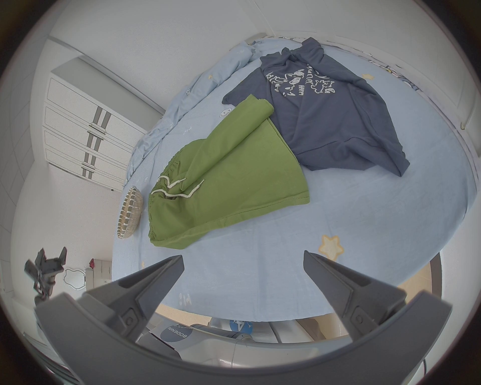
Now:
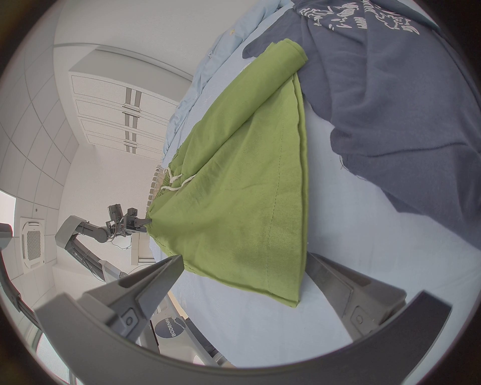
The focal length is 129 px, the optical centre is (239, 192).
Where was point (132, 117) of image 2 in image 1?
[96, 138]
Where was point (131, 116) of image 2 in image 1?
[94, 137]
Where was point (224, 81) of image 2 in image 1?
[206, 118]
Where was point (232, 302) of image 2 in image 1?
[246, 252]
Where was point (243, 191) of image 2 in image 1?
[242, 180]
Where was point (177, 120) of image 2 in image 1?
[147, 146]
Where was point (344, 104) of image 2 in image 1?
[286, 138]
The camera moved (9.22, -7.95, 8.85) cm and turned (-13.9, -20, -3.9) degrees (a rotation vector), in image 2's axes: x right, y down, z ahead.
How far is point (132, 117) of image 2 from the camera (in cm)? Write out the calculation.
In image 1: (96, 138)
Lens distortion: too large to triangulate
Depth ≈ 120.5 cm
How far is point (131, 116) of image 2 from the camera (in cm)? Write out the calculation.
In image 1: (94, 137)
Lens distortion: too large to triangulate
Depth ≈ 119.6 cm
